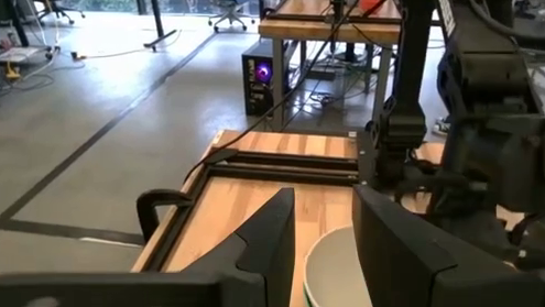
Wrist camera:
> Can you tell how far the surface at (20, 39) is from the camera (metres)?
4.05
> Give me the range from the camera to the surface at (154, 40). I need it in metres.
4.52
> What is the distance between the camera and the surface at (263, 234) (metres)?
0.07
> What's the range from the camera to the surface at (358, 77) (metres)?
3.12
> What's the distance from my viewpoint to the surface at (74, 178) (metres)?
2.18
> The surface at (109, 184) is how far from the camera (metres)?
2.12
> Let me know the depth of the surface at (85, 216). I need it in metres.
1.89
> How far is the surface at (154, 40) located from the surface at (263, 234) (metres)?
4.90
